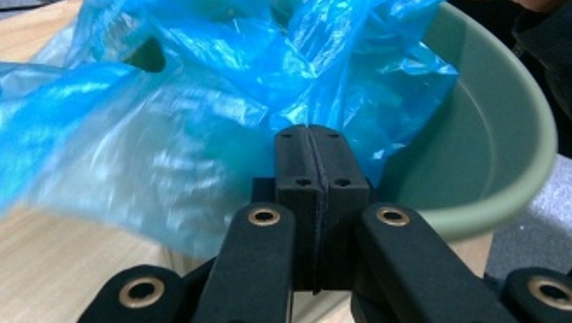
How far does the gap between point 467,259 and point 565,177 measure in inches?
53.89

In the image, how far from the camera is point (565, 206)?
1321mm

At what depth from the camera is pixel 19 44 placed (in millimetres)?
417

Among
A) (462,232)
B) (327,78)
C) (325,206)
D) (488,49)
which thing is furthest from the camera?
(488,49)

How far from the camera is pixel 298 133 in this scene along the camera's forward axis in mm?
110

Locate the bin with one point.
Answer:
[502,152]

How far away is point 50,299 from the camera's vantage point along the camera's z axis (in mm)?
258

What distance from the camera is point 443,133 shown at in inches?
9.19

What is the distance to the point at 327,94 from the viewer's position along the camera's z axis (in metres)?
0.153

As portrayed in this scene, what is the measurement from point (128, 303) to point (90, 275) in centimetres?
25.8

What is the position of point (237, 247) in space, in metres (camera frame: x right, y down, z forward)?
(-0.008, 0.015, 0.065)

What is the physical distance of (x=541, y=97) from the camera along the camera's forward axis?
0.184m

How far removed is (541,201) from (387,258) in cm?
151.9

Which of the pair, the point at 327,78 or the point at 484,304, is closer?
the point at 484,304

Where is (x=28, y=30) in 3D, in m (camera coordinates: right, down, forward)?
(-0.314, -0.160, 0.436)

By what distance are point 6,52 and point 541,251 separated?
4.559 ft

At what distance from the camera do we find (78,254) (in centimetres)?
28.2

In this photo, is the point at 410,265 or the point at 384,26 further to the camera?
the point at 384,26
